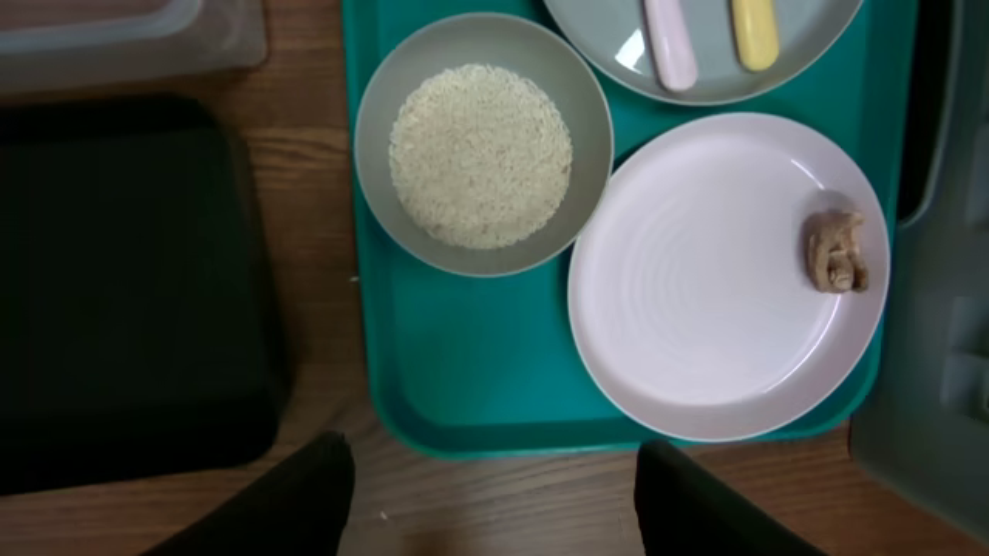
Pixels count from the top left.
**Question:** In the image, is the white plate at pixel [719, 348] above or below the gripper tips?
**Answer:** In the image, the white plate at pixel [719, 348] is above the gripper tips.

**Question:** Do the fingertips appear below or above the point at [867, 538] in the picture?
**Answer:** In the picture, the fingertips are above the point at [867, 538].

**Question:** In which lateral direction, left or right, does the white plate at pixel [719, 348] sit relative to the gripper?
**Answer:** Looks like right.

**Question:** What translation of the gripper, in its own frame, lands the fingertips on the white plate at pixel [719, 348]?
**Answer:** You'd move 13.6 centimetres to the right, 9.9 centimetres down and 18.4 centimetres forward.

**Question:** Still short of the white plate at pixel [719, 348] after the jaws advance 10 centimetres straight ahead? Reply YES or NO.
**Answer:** YES

